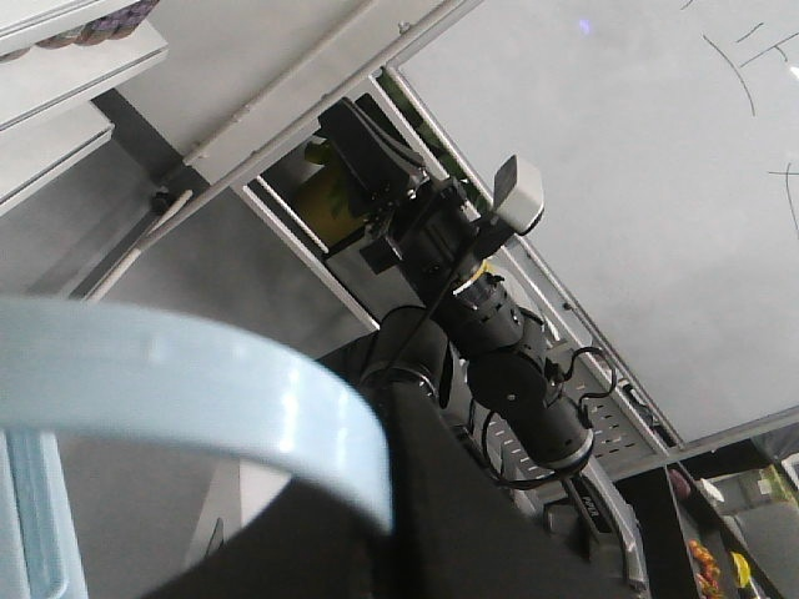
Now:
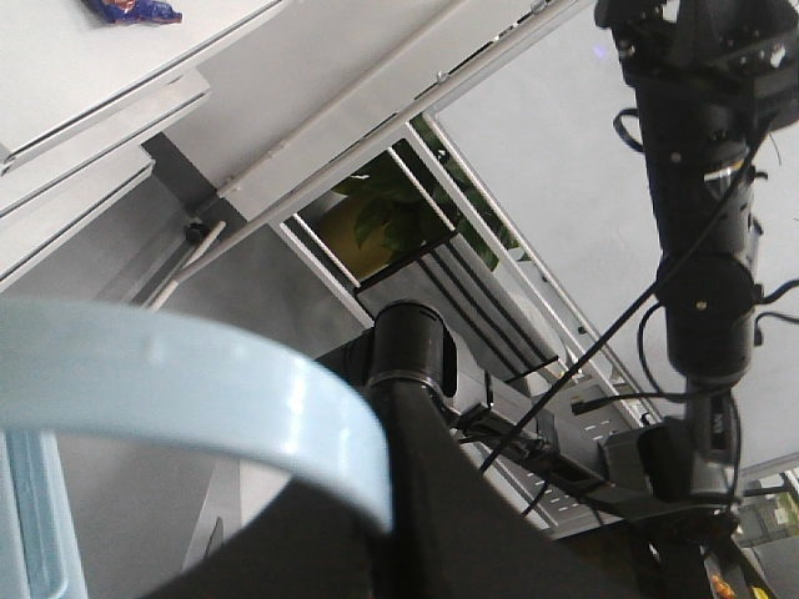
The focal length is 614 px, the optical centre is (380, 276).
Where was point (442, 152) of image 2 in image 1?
[411, 112]
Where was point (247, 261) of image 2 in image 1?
[218, 232]
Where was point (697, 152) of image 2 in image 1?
moved
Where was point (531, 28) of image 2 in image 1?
out of view
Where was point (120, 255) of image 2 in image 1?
[80, 223]
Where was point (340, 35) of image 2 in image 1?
out of view
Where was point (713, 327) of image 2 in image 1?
moved
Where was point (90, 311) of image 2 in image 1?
on the gripper
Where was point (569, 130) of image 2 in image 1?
[538, 81]
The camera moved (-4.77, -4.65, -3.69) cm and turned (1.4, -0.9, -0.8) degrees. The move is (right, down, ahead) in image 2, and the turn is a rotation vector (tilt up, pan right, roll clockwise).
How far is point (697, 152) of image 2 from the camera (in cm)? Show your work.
Same point in image 1: it moved, so can't triangulate
Depth ≈ 35.8 cm
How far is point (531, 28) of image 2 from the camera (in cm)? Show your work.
Same point in image 1: out of view, so can't triangulate
Depth ≈ 104.4 cm
